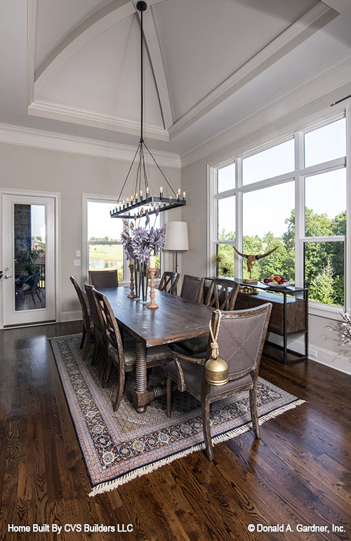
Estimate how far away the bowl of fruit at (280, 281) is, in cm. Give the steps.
Endpoints: (262, 282), (294, 282)
True size: about 39.8 cm
Apparent size = 294 - 262 = 32 px
Focal length: about 280 px
Distance from the camera = focal length * true size / apparent size = 280 * 39.8 / 32 = 348.2 cm
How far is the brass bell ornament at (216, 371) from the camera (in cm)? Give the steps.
Endpoints: (218, 357), (218, 386)
True size: about 14.0 cm
Apparent size = 386 - 357 = 29 px
Distance from the camera = focal length * true size / apparent size = 280 * 14.0 / 29 = 135.2 cm
